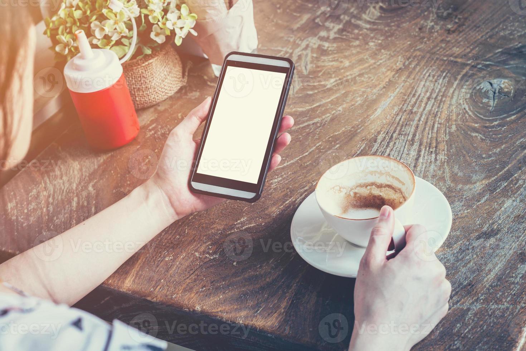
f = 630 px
Q: Please check if the smartphone's width goes beyond 30 millimeters.
A: No
B: Yes
A: B
Q: What's the minimum gripper opening that fits around the white coffee cup located at (366, 196)?
A: 173 millimeters
B: 88 millimeters
C: 339 millimeters
A: B
Q: For a 30 millimeters opening, is the red squeeze bottle narrow enough?
A: No
B: Yes
A: A
Q: how long the smartphone is?
A: 149 millimeters
B: 213 millimeters
C: 104 millimeters
A: A
Q: Please report the distance between the lens and the white saucer.
A: 836 millimeters
B: 359 millimeters
C: 236 millimeters
D: 548 millimeters
A: D
Q: Could you tell me how long the white saucer is in the real world?
A: 264 millimeters
B: 496 millimeters
C: 929 millimeters
D: 141 millimeters
A: D
